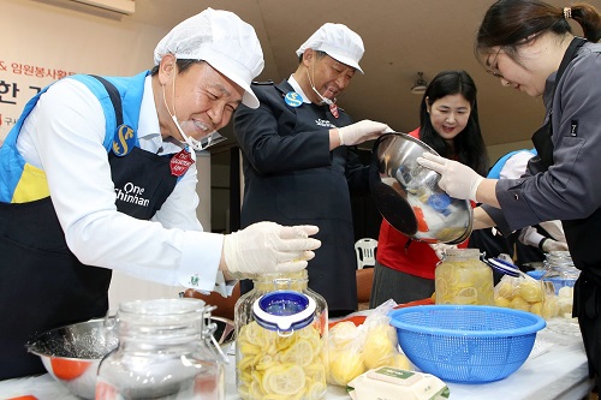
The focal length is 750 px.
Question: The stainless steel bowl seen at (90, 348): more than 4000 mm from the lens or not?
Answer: No.

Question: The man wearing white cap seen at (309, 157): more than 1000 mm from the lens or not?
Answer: Yes.

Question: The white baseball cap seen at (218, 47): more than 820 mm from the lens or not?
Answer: Yes.

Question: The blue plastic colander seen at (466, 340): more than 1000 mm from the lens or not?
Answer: Yes.

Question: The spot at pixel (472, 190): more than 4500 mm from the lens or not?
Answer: No.

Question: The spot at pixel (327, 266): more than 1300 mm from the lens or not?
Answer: Yes.

